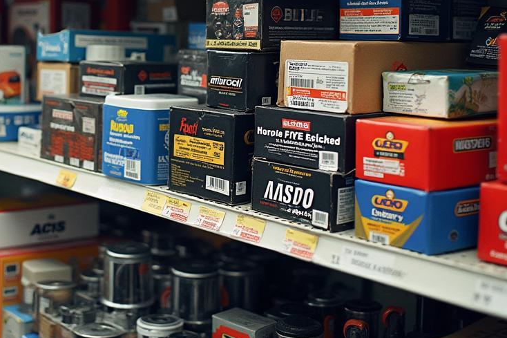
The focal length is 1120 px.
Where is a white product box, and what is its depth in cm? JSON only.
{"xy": [18, 221], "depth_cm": 179.8}
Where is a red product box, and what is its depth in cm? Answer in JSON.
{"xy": [426, 152], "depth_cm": 111.4}
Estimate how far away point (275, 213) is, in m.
1.245
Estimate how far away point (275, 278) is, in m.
1.640
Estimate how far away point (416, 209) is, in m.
1.118
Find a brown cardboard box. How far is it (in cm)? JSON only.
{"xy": [353, 71], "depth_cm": 120.5}
